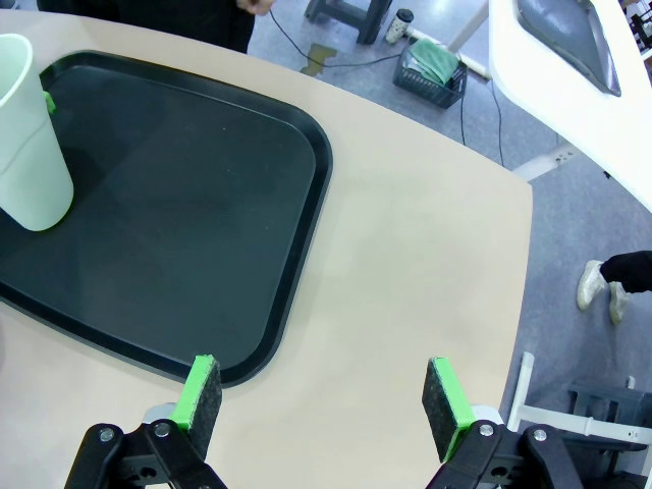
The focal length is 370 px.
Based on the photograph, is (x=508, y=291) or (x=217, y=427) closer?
(x=217, y=427)

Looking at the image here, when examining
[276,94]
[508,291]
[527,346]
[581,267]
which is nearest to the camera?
[276,94]

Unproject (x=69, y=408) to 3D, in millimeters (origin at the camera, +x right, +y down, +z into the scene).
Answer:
(-228, 136, 247)

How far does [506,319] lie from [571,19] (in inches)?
26.03

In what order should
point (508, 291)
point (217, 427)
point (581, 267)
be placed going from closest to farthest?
point (217, 427)
point (508, 291)
point (581, 267)

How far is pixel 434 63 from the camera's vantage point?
1.385 m

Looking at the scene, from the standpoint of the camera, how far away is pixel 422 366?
33.5 centimetres

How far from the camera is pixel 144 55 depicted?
12.58 inches

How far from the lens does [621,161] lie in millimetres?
501

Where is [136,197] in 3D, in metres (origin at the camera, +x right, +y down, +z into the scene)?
(-0.170, -0.050, 0.294)

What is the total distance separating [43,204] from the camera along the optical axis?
0.235 meters

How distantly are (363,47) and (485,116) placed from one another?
2.137 ft

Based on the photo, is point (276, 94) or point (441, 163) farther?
point (441, 163)

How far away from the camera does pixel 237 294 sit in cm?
30.2

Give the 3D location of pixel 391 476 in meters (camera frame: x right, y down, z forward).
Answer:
(0.063, 0.216, 0.308)

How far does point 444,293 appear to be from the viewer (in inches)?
13.94

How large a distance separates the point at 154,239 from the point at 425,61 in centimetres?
147.0

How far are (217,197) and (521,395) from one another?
1.414 metres

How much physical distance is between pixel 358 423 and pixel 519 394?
1.255 metres

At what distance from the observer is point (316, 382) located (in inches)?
12.14

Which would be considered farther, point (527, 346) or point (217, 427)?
point (527, 346)

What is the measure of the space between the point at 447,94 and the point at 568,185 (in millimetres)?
838

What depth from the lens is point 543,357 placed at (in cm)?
137.1
